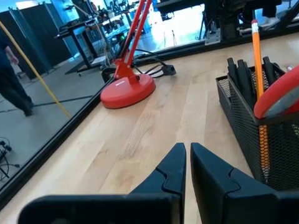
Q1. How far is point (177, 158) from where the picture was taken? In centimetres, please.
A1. I'd estimate 8.2 cm.

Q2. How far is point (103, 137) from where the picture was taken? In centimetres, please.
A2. I'd estimate 40.5 cm.

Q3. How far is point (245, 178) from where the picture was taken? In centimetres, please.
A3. I'd estimate 6.2 cm.

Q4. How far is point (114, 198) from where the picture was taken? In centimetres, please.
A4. I'd estimate 3.5 cm.

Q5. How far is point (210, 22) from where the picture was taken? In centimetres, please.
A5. I'd estimate 67.9 cm.

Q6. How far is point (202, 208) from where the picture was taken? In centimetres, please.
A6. I'd estimate 8.1 cm.

